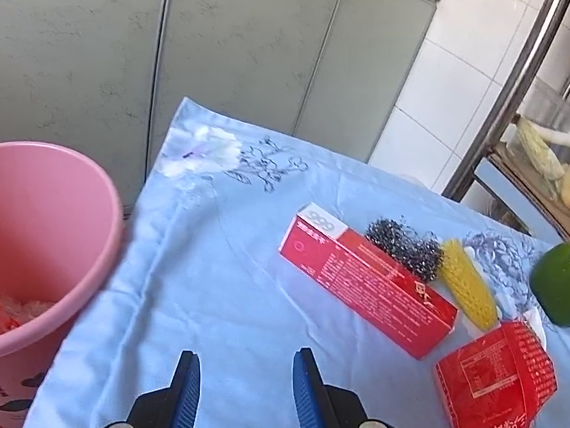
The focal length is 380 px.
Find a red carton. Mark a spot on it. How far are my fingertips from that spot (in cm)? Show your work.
Where the fingertips would meet: pixel (248, 365), depth ≈ 13.1 cm
Red carton: pixel (407, 310), depth ≈ 24.5 cm
Ahead = object depth − fingertip depth = 24.5 − 13.1 = 11.4 cm
Right of the fingertips ≈ 10.9 cm
Down from the fingertips ≈ -0.4 cm
Total distance = √(ahead² + right² + down²) = √(11.4² + 10.9² + (-0.4)²) = 15.8 cm
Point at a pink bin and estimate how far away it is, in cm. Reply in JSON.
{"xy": [23, 222], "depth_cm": 34.1}
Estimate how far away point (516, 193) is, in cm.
48.4
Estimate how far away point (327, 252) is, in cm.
26.5
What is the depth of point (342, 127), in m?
1.044
